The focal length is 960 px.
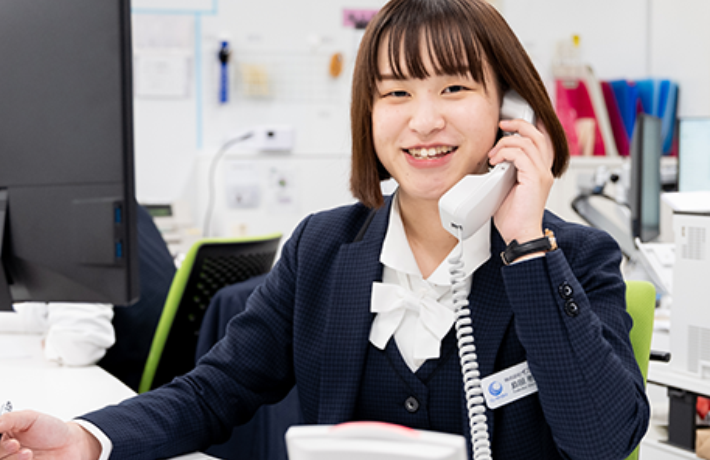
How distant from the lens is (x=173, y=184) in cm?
429

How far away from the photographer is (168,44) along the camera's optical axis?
4.27 metres

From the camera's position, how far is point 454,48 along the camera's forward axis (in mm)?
1185

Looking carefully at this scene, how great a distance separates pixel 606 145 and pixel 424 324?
11.9 feet

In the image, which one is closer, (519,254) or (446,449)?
(446,449)

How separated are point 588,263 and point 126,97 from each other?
0.63m

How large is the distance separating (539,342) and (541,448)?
19 cm

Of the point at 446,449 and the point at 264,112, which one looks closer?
the point at 446,449

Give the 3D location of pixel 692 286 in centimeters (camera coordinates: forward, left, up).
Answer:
(196, -67, -11)

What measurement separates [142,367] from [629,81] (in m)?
3.35

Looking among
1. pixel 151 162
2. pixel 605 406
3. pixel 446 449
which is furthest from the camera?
pixel 151 162

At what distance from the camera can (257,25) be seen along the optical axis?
14.4 feet

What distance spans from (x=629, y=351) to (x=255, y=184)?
316 cm

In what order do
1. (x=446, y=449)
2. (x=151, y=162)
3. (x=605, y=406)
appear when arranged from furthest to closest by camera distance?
(x=151, y=162) > (x=605, y=406) > (x=446, y=449)

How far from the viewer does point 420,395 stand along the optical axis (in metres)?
1.19

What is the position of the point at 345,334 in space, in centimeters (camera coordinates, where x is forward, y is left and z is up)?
(122, 1, -13)

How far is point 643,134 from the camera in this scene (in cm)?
265

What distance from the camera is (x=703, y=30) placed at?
461cm

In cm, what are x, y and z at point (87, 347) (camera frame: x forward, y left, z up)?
(182, 52, -23)

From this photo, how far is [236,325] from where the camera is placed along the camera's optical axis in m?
1.30

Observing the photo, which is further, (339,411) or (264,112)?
(264,112)

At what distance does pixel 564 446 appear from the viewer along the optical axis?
1.08 m

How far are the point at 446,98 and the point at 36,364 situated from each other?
1078mm
